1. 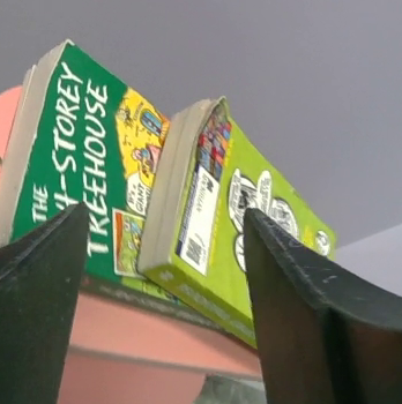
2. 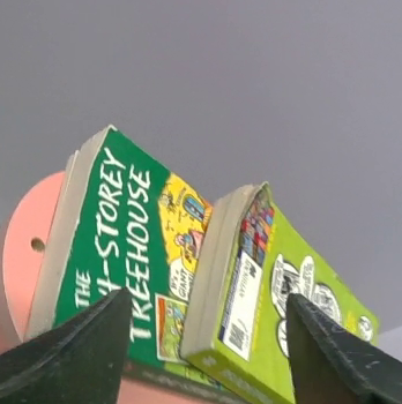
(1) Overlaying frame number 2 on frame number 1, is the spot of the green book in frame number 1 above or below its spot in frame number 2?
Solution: above
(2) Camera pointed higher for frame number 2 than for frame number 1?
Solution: yes
